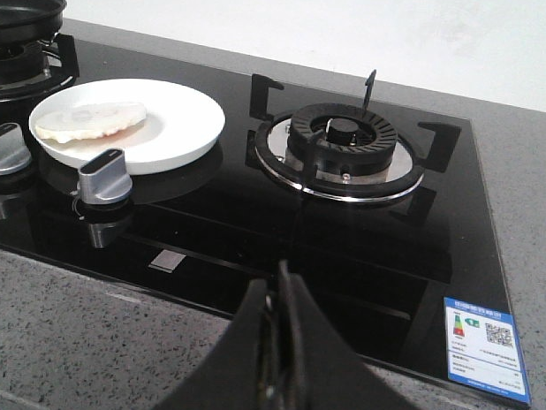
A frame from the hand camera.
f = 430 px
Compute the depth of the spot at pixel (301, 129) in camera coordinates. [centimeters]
About 42.9cm from the camera.

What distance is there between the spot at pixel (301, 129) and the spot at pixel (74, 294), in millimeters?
Around 251mm, point to point.

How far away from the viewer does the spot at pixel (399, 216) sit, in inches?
Estimated at 15.2in.

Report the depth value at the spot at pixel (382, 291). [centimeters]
Somewhere near 31.1cm.

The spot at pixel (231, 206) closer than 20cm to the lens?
no

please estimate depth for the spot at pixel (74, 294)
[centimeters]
Somewhere near 28.5cm.

